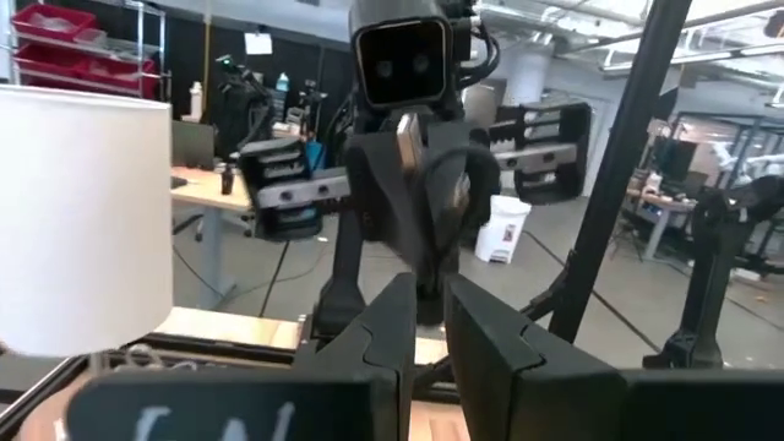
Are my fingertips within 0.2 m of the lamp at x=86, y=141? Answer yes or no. No
